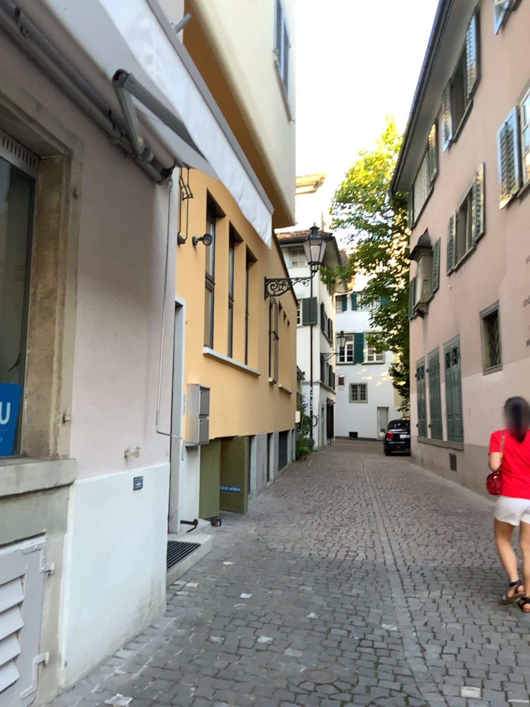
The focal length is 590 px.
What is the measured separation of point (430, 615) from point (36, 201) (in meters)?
3.74

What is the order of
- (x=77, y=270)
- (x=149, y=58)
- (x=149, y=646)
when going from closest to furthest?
(x=149, y=58)
(x=77, y=270)
(x=149, y=646)

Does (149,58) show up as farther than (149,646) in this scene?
No

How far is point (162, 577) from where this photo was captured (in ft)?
13.5

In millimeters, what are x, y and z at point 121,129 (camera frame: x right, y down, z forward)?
(-804, -1219, 3305)

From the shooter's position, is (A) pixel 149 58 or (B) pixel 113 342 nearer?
(A) pixel 149 58

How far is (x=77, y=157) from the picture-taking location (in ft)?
9.86

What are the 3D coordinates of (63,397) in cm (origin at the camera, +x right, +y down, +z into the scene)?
(-98, 25, 285)

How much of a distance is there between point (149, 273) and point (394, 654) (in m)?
2.81

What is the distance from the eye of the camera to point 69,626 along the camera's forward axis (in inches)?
111

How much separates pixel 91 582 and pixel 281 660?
1175 millimetres

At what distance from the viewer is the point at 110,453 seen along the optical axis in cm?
331

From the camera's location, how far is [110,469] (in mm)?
3289

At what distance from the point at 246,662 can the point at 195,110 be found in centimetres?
285

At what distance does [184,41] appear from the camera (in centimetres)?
212

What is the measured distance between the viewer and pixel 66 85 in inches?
112

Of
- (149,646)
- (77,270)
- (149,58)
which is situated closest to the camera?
(149,58)

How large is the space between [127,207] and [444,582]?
3.92 m

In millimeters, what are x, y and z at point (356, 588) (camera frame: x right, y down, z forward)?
(745, 1958, 4730)

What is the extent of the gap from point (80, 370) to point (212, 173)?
1206 millimetres

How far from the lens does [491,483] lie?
4254 millimetres

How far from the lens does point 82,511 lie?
296 centimetres
